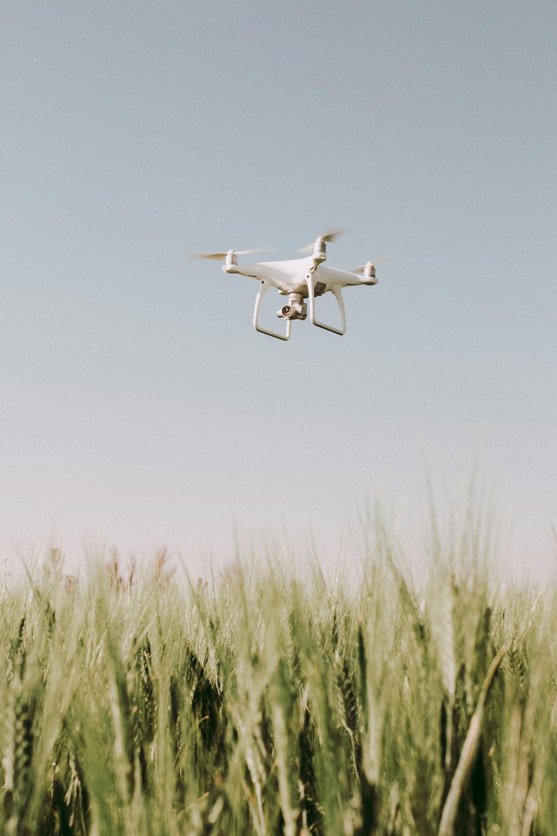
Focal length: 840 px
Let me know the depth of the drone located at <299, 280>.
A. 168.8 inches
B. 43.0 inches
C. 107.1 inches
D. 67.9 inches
D
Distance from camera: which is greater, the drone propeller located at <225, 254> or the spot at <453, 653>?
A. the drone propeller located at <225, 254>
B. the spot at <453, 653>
A
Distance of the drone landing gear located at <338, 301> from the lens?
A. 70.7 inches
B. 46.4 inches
A
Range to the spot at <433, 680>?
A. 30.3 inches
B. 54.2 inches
A
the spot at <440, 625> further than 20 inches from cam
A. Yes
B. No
A
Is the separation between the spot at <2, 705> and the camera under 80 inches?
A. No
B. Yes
B
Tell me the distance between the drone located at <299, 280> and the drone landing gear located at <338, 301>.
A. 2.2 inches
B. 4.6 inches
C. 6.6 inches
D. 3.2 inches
B
